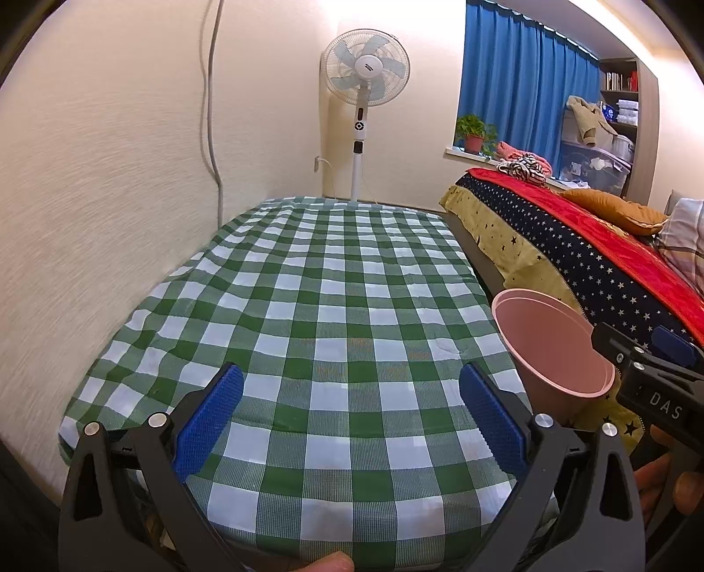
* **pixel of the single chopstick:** no single chopstick visible
